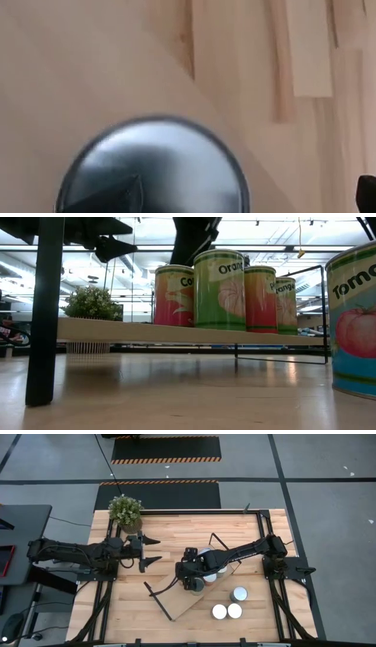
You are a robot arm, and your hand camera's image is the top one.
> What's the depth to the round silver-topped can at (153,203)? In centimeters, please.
11.5
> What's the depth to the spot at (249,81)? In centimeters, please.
28.3
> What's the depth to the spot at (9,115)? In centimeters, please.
20.4
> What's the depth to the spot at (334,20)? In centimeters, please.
31.6
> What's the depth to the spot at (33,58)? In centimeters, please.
21.3
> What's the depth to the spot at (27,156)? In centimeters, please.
20.0
